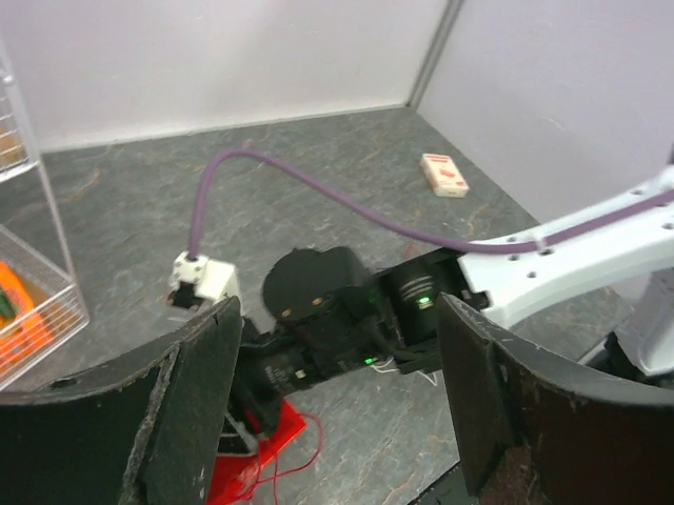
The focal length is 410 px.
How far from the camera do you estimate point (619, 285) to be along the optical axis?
83.0cm

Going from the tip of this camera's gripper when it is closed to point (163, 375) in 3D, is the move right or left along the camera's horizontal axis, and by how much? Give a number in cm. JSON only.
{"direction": "left", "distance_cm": 3.5}

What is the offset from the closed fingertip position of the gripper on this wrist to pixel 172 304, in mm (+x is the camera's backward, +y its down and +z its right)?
(-164, 19, -128)

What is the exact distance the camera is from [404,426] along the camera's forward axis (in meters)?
0.513

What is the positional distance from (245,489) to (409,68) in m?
0.985

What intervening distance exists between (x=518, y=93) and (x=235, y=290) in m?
0.814

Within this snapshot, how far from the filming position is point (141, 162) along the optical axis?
693mm

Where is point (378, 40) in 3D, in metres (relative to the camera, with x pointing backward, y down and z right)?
(-0.913, -0.474, 0.078)

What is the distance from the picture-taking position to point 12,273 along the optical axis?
1.636ft

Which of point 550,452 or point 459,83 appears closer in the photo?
point 550,452

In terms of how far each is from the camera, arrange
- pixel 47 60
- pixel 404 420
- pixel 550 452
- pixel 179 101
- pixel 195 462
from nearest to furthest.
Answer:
pixel 550 452, pixel 195 462, pixel 404 420, pixel 47 60, pixel 179 101

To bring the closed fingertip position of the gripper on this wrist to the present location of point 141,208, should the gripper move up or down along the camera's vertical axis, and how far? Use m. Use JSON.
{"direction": "up", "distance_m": 0.088}

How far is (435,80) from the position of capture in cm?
105.3

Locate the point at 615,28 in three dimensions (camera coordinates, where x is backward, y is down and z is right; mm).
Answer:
(-724, -399, 482)

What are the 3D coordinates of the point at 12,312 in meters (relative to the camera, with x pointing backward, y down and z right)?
(-0.415, 0.060, -0.336)

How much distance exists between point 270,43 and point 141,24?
228 mm

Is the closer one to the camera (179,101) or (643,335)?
(643,335)

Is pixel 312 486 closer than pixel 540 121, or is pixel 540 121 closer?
pixel 312 486

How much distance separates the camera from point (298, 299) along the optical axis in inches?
10.59

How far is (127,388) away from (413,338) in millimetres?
249

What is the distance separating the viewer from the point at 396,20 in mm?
902

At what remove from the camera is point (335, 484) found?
0.449 meters

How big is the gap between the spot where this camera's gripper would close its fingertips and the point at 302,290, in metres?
0.124

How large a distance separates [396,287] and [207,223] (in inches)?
16.47

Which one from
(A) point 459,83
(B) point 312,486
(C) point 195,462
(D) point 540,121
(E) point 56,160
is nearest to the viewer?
(C) point 195,462

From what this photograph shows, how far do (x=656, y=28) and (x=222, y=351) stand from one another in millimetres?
884

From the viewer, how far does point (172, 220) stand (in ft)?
2.063
